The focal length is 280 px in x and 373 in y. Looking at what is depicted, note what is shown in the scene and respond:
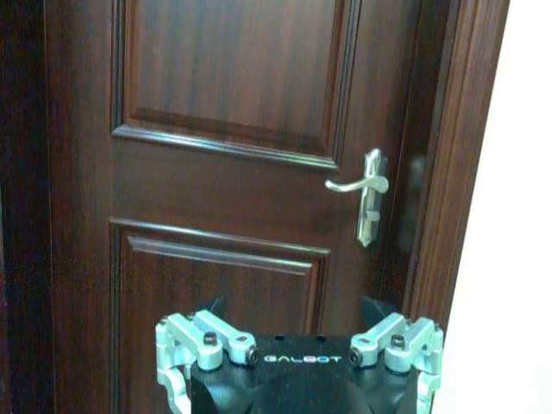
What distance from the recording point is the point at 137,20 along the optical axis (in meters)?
0.522

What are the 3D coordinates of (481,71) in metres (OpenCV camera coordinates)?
(0.313, -0.162, 0.437)

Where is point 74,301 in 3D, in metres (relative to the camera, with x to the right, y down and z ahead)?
(-0.436, 0.145, 0.593)

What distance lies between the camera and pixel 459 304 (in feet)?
1.660

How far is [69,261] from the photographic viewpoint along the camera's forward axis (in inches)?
22.83

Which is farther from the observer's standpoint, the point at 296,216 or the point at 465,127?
the point at 296,216

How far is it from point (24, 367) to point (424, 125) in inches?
32.20

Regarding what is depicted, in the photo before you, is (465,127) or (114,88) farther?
(114,88)

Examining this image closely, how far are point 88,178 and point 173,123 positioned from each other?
19.2 centimetres

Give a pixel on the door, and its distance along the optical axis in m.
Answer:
(233,129), 0.553 m

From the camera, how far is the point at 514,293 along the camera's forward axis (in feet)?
1.657

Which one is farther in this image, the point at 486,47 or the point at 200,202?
the point at 200,202

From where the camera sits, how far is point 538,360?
522 mm

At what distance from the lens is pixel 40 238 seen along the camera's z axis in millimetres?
546

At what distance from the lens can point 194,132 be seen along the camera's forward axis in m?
0.552

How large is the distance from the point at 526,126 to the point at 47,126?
858 mm

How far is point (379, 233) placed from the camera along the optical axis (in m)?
0.578

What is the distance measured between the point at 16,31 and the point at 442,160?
0.720m
